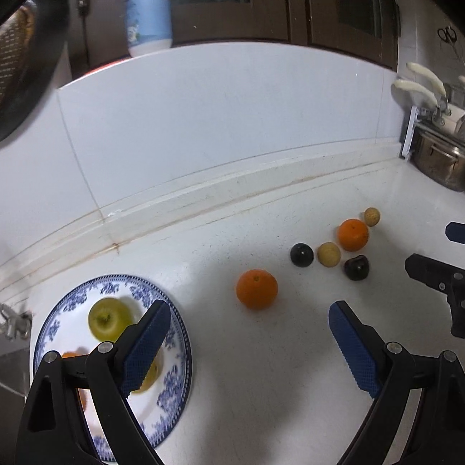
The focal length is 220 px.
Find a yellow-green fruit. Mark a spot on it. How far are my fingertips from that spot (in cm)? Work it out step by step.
Where the fingertips would meet: at (249, 300), depth ≈ 13.1 cm
Yellow-green fruit: at (328, 252), depth ≈ 23.7 cm
Forward = object depth - fingertip depth = 23.7 - 13.1 = 10.6 cm
Right of the fingertips ≈ 8.9 cm
Down from the fingertips ≈ -2.4 cm
Total distance = √(forward² + right² + down²) = √(10.6² + 8.9² + (-2.4)²) = 14.0 cm
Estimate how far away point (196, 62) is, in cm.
20.1
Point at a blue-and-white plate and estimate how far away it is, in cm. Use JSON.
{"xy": [157, 409], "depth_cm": 13.5}
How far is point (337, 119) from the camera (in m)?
0.353
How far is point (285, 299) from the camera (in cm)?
22.3
